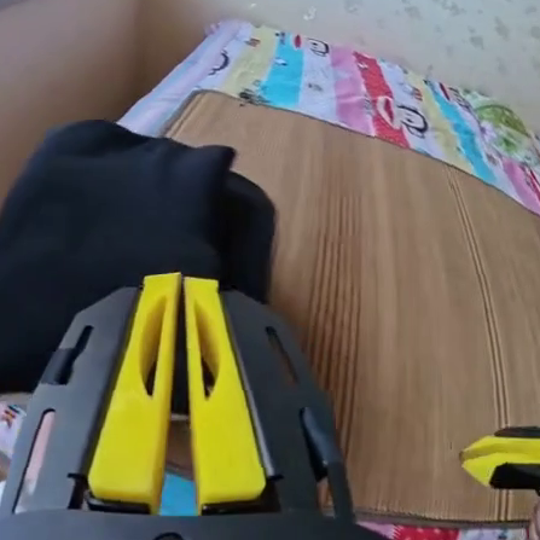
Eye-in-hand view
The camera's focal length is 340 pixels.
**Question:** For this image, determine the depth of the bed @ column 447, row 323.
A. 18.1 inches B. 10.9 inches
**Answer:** A

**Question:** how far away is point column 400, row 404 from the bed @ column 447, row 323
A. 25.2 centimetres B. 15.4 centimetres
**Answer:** B

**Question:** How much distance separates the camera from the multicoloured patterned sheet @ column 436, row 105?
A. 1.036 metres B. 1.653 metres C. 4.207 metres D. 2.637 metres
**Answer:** A

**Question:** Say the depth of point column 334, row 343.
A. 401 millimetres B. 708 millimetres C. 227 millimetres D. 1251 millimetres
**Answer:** A

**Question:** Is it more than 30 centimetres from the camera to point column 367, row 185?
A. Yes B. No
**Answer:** A

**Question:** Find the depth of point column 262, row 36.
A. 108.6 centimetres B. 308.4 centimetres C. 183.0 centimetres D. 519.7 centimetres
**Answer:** A

